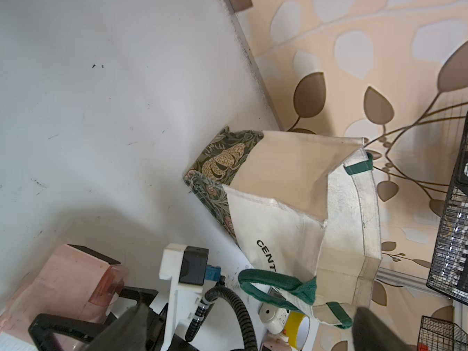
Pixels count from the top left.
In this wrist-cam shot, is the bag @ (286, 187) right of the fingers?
yes
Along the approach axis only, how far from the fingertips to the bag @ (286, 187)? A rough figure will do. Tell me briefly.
Approx. 7 in.
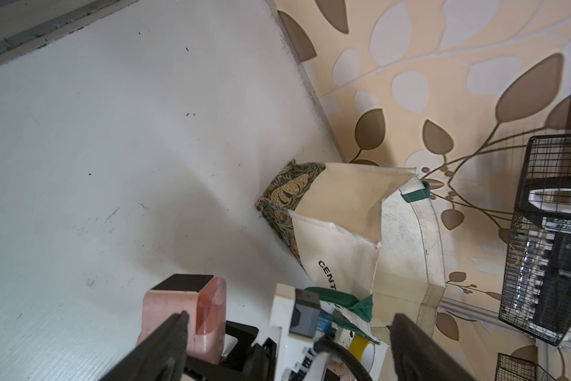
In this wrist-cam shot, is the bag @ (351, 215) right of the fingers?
yes
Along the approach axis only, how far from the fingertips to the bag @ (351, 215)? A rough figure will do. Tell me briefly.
Approx. 7 in.
